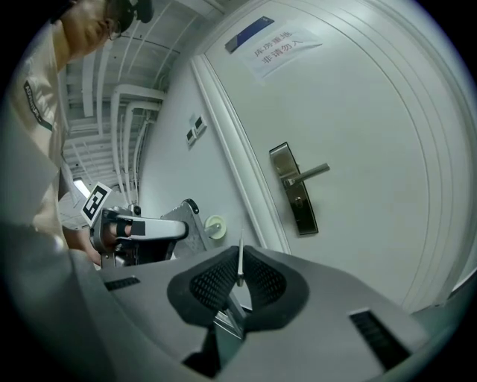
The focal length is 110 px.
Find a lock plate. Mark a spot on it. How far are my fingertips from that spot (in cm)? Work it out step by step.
Where the fingertips would meet: at (233, 244), depth: about 10.7 cm
Lock plate: at (284, 162), depth: about 36.1 cm
Forward = object depth - fingertip depth = 36.1 - 10.7 = 25.4 cm
Right of the fingertips: about 15.4 cm
Down from the fingertips: about -15.3 cm
Total distance = sqrt(forward^2 + right^2 + down^2) = sqrt(25.4^2 + 15.4^2 + (-15.3)^2) = 33.4 cm
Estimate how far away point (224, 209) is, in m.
0.586
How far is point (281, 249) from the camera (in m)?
0.431
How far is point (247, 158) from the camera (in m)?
0.441
